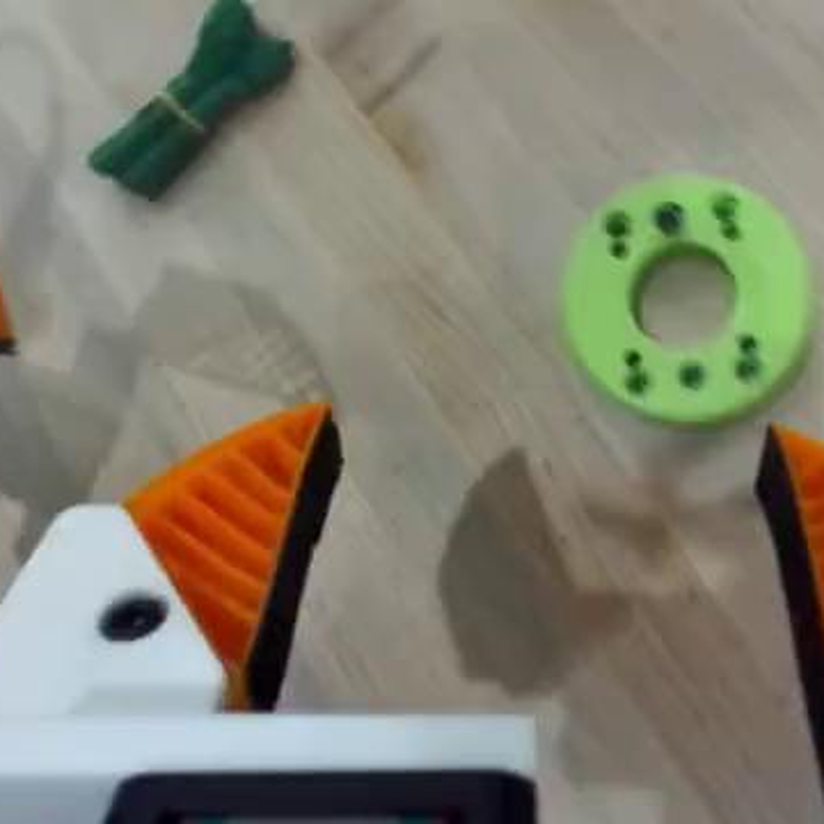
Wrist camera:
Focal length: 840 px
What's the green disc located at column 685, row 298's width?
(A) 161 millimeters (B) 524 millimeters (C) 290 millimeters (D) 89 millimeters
D
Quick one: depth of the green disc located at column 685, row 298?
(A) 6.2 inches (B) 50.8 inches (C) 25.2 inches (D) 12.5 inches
D
